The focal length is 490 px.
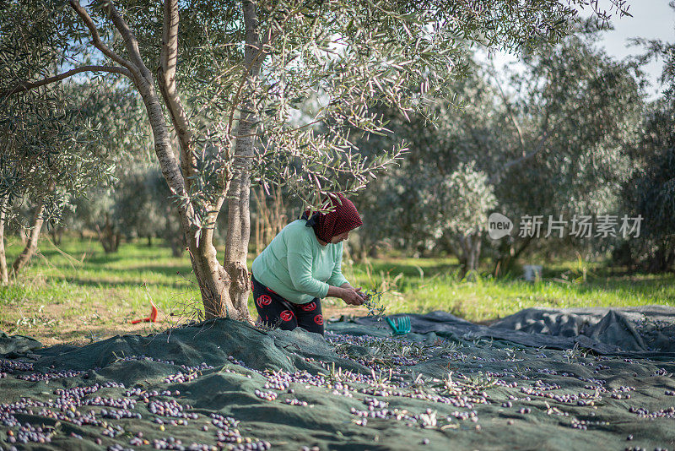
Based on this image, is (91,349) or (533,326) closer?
(91,349)

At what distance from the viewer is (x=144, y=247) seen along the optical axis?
2702cm

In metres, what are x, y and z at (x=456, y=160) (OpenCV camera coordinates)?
(2.78, -1.52, 11.44)

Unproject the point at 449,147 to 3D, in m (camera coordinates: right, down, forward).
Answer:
(2.61, -1.82, 11.45)

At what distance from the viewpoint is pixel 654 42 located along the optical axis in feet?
31.7

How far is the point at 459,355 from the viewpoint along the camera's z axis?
4426 mm

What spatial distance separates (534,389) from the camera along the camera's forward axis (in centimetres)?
347

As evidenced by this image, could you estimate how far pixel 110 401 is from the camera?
2.81 metres

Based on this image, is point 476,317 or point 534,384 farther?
point 476,317

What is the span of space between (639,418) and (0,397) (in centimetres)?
377

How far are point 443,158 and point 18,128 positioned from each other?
9.23 meters

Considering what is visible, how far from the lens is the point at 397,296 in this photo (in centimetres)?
841

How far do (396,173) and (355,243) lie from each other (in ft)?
22.4

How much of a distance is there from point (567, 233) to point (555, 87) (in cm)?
387

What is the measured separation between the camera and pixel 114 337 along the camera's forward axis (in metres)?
3.94

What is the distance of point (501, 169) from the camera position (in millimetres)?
11523

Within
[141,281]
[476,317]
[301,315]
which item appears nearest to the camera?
[301,315]

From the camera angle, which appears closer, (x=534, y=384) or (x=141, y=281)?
(x=534, y=384)

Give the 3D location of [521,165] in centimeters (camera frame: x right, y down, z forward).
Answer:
(451, -145, 1201)

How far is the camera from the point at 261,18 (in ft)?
13.3

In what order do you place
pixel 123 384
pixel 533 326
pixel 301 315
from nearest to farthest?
pixel 123 384, pixel 301 315, pixel 533 326

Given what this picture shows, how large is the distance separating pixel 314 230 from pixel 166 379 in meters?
1.66

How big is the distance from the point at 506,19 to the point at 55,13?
11.8 feet
